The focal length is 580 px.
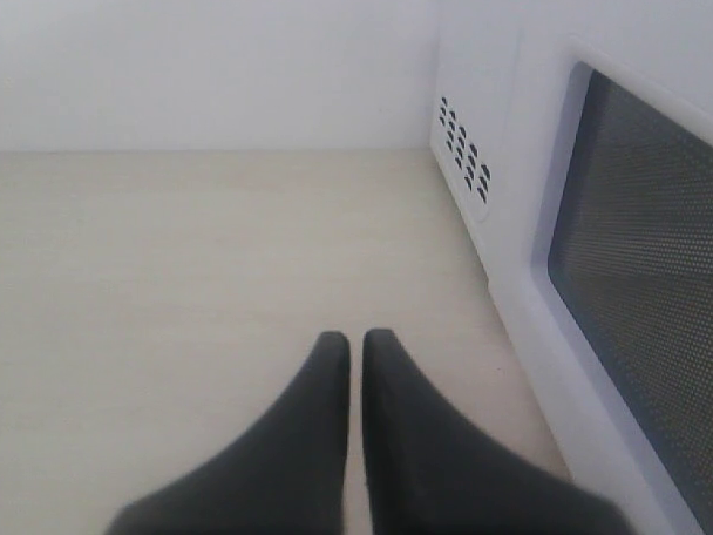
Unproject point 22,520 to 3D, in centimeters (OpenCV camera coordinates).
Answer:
(-16.5, 12.4, 29.4)

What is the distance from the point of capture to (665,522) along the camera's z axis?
23.0 centimetres

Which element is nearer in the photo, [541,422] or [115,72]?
[541,422]

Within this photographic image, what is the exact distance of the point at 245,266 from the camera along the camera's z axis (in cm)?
47.6

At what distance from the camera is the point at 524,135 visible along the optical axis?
35.1 centimetres

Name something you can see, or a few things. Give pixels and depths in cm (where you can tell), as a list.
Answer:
- dark window (654,288)
- pale table (196,242): 50.5 cm

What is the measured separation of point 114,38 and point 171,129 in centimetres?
10.7

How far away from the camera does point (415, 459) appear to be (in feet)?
0.230

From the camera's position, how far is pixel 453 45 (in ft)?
1.773

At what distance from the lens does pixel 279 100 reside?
0.627 m

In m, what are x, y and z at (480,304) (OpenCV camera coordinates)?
(0.093, 0.028, 0.437)

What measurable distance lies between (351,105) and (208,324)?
0.327 m

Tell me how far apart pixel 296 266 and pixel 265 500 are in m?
0.421

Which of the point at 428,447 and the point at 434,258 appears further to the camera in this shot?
the point at 434,258

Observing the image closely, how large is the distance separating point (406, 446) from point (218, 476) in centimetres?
2.3

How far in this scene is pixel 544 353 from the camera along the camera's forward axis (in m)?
0.335

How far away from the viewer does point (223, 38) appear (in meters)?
0.585

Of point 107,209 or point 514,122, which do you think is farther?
point 107,209
